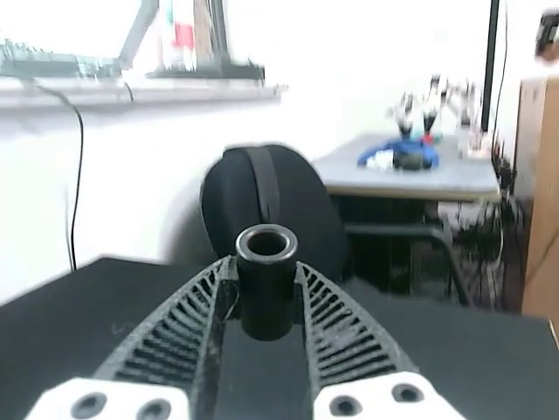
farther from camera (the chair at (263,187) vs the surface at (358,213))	The surface at (358,213).
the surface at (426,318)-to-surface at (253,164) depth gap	39.2 centimetres.
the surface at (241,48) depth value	102.9 centimetres.
